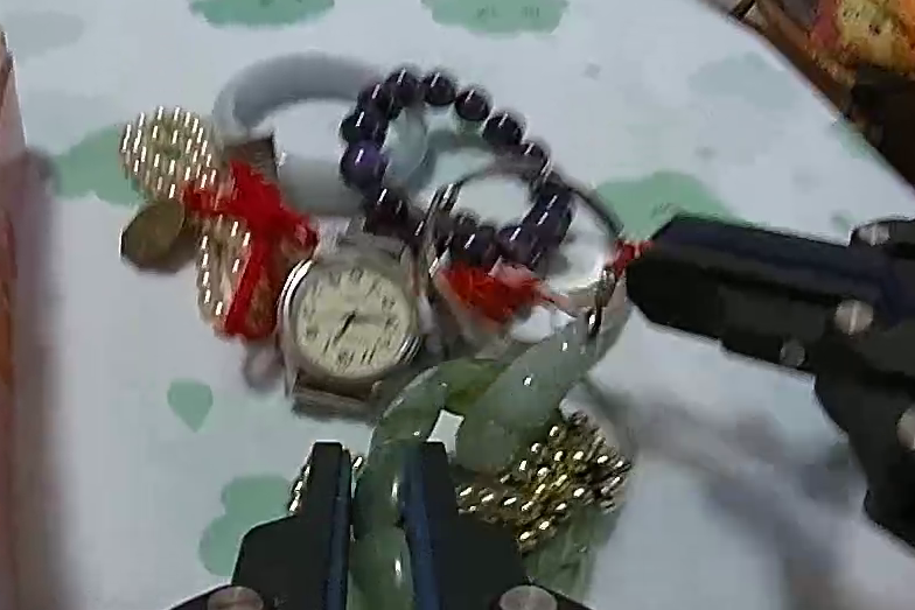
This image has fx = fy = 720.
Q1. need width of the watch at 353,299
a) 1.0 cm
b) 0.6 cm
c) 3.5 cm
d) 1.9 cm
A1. c) 3.5 cm

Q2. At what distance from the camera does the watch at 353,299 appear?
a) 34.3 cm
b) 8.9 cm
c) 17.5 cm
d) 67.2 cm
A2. c) 17.5 cm

